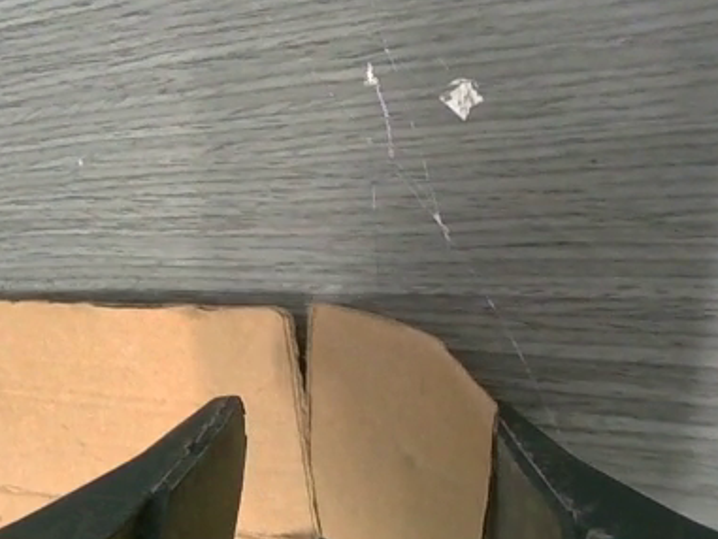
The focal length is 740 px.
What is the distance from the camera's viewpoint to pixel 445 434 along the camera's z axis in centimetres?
15.0

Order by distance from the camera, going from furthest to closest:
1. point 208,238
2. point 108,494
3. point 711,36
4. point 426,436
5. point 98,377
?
point 98,377 > point 208,238 > point 426,436 > point 711,36 > point 108,494

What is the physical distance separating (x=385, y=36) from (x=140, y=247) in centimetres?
8.0

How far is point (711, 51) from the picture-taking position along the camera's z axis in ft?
0.402

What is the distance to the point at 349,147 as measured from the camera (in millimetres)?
154

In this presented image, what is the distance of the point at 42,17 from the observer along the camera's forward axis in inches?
7.28

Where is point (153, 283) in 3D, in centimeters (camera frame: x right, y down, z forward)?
(-5.1, 0.4, 18.4)

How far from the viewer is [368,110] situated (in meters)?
0.151

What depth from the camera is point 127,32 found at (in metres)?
0.174

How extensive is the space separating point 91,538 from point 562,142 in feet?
0.333

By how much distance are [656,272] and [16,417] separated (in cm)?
18.1

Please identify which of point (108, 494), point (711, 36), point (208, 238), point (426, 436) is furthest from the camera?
point (208, 238)

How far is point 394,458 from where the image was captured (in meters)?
0.157

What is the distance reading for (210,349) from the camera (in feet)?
0.583

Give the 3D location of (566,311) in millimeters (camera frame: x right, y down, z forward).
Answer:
(39, 8, 140)

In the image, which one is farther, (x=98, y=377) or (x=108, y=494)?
(x=98, y=377)

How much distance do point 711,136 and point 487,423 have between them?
0.215 feet

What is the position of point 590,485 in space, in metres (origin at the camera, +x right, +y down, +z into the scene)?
(0.030, 0.028, 0.094)

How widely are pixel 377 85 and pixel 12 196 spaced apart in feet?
0.366

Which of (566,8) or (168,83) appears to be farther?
(168,83)

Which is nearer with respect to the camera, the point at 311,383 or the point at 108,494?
the point at 108,494

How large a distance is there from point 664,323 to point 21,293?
0.546 feet

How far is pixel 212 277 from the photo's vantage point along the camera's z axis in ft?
0.577
